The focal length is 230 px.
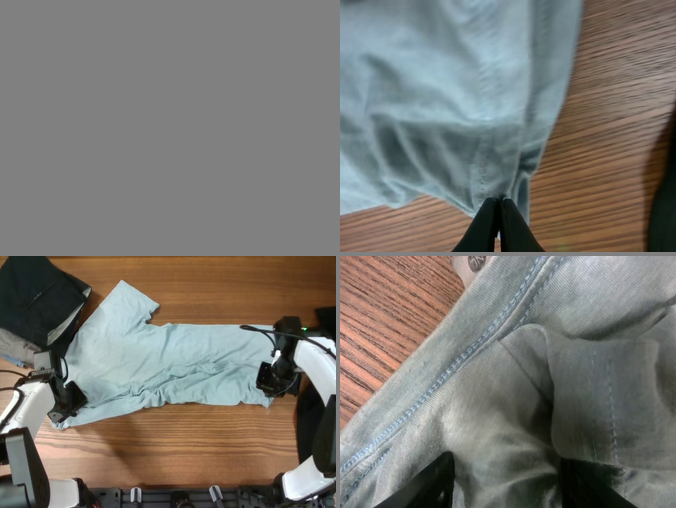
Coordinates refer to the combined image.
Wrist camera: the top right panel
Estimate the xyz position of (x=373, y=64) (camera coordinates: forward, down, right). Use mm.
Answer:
(103, -29, -63)

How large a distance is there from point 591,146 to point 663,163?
0.052m

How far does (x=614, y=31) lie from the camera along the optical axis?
10.1 cm

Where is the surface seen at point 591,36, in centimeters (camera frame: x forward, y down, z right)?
(10.1, -3.9, 3.7)

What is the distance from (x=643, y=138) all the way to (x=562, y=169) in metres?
0.050

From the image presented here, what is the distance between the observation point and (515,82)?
0.109m

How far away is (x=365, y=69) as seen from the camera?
104 millimetres

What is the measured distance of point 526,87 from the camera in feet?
0.364

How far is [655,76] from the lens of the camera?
0.375 ft

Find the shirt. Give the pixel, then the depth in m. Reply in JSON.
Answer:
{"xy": [417, 105], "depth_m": 0.116}

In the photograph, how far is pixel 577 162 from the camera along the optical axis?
0.474 feet

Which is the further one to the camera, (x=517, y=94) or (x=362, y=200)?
(x=362, y=200)

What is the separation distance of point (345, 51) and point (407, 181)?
0.261 ft

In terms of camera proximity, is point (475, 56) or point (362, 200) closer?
point (475, 56)

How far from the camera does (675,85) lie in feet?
0.385

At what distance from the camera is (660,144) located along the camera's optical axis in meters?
0.139

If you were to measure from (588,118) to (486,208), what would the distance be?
0.253 ft

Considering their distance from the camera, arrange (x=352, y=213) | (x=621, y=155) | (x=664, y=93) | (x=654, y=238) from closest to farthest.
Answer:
(x=664, y=93)
(x=621, y=155)
(x=352, y=213)
(x=654, y=238)
